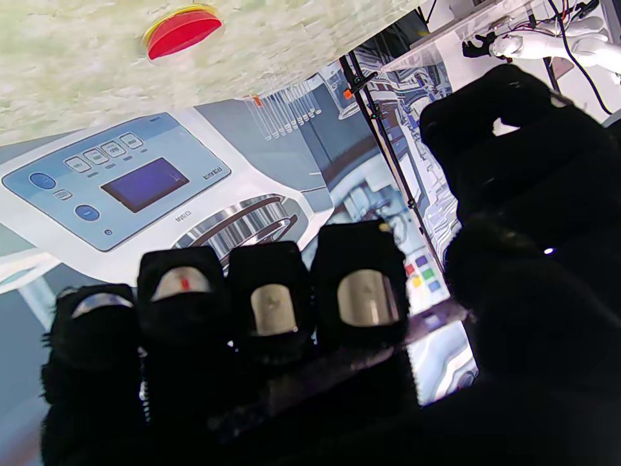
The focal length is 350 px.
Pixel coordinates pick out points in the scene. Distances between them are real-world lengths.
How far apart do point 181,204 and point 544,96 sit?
57.0 centimetres

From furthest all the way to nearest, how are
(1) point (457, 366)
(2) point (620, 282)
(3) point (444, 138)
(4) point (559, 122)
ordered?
(1) point (457, 366)
(3) point (444, 138)
(4) point (559, 122)
(2) point (620, 282)

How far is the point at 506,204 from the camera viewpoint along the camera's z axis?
0.435 ft

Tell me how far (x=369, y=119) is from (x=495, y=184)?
115.6cm

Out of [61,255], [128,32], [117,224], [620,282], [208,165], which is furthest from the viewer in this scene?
[208,165]

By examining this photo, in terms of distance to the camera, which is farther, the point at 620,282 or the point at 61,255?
the point at 61,255

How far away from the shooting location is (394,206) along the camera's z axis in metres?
1.233

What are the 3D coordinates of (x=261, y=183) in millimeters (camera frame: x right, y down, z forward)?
(-114, -112, 795)

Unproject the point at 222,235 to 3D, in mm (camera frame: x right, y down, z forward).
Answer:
(-170, 6, 663)

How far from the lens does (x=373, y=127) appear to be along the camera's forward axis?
1.241 metres

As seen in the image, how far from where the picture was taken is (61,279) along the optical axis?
1.447 ft

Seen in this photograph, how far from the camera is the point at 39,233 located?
43.6 centimetres

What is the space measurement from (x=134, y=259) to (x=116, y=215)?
0.246ft

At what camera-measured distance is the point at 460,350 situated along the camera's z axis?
1.359 m

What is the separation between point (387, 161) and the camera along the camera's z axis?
1.257m

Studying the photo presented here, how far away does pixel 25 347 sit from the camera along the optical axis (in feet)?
1.287

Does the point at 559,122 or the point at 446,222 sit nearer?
the point at 559,122

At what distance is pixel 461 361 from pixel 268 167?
103.5 centimetres

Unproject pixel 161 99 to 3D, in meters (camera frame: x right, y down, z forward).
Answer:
(-0.229, -0.205, 0.521)

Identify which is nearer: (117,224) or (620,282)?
(620,282)

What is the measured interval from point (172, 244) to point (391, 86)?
1574mm

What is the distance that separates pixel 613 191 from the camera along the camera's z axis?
4.59 inches
